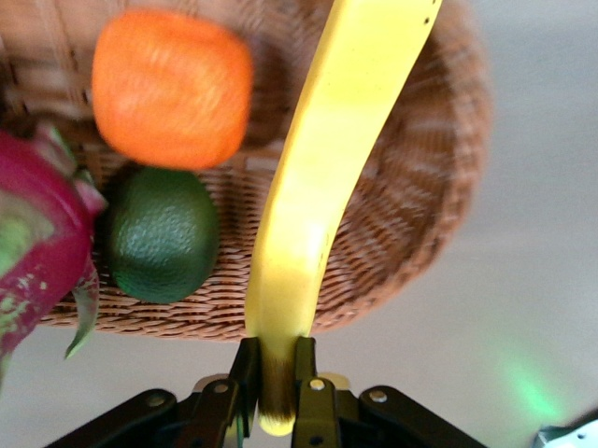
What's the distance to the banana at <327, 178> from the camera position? 12.7 centimetres
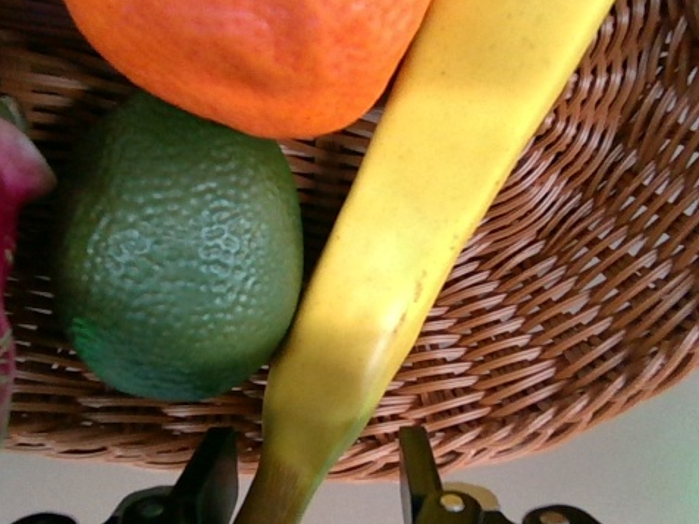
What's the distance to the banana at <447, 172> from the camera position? 13.6 centimetres
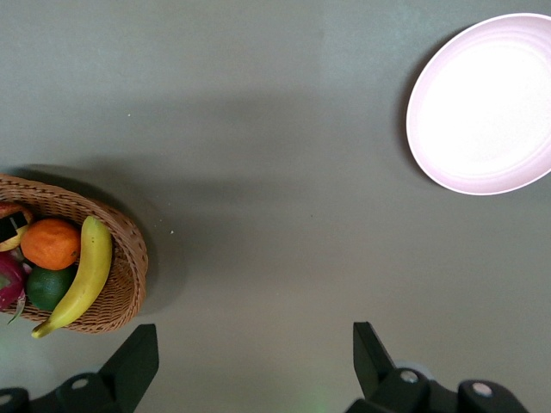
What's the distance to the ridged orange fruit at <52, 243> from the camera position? 45.8 centimetres
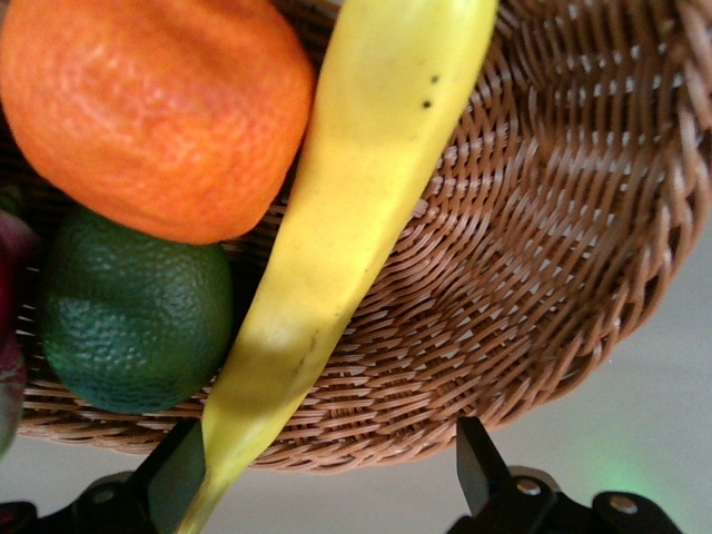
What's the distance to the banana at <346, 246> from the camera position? 13.4 centimetres
